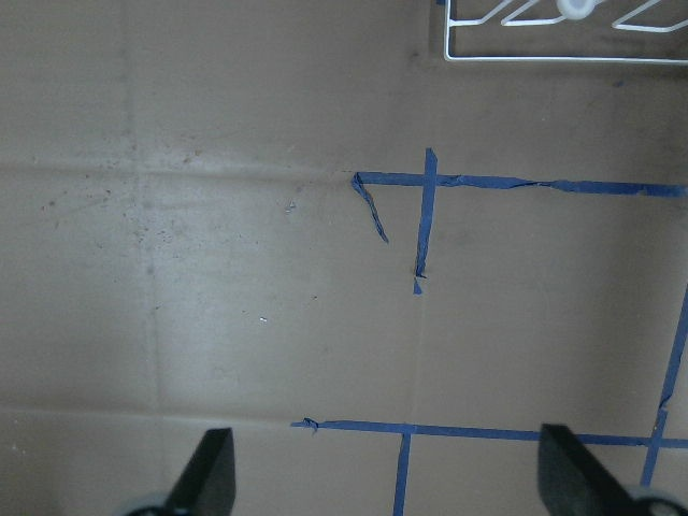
If the gripper were to line up with the rack at (x=560, y=42), would it shift left or right? Answer in a sentence.
Pretty sure it's right.

What distance along the pointing axis separates the jaws from the rack at (x=560, y=42), in mm? Tell me briefly.
253 millimetres more.

